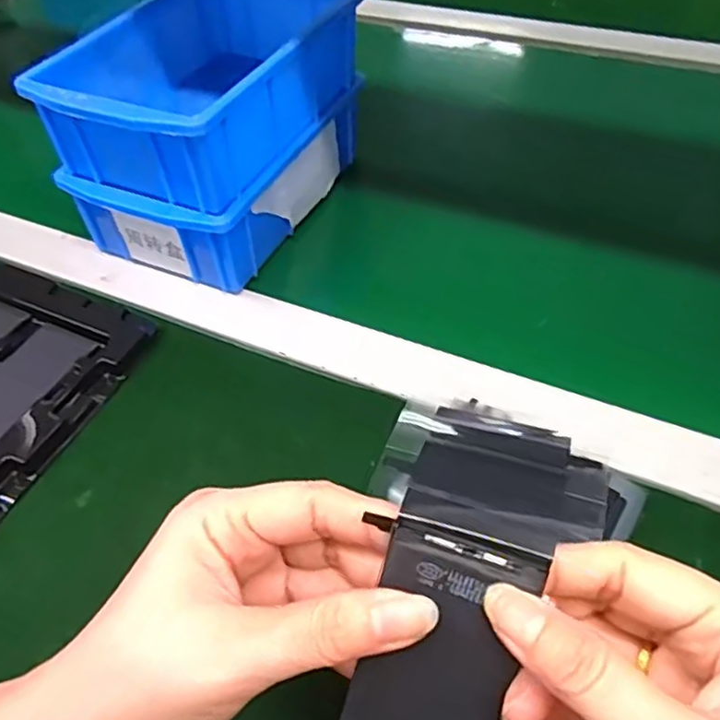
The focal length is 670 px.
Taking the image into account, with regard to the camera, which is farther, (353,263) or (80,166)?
(353,263)

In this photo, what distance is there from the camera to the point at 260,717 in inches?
10.49

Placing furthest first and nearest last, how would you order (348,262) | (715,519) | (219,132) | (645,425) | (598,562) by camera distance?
(348,262) > (645,425) > (219,132) > (715,519) > (598,562)

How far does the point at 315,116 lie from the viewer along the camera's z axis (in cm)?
45.4

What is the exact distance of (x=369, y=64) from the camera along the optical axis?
22.60 inches

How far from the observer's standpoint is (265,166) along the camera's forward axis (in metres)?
0.41

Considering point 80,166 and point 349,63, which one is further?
point 349,63

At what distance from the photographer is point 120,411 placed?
1.258ft

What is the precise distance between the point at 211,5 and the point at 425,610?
0.47 m

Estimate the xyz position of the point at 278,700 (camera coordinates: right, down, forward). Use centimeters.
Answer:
(-3.3, 13.8, 26.9)

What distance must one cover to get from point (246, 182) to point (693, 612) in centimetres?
32.3

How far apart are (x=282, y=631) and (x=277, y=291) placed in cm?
32.9

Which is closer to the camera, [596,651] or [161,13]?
[596,651]

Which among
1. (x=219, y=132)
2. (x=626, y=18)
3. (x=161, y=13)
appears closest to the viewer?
(x=219, y=132)

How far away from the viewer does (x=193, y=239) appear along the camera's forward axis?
0.41 meters

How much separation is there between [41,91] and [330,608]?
33.7 cm

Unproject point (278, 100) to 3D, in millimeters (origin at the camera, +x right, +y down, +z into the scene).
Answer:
(-50, -159, 407)

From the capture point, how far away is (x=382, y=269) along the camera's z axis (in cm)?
55.0

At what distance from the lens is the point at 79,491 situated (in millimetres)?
353

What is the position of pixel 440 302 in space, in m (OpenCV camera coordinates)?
(0.065, -0.047, 0.552)

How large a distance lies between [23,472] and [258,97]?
247mm

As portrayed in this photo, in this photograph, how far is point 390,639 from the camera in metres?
0.19

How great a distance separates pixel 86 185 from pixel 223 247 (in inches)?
3.94
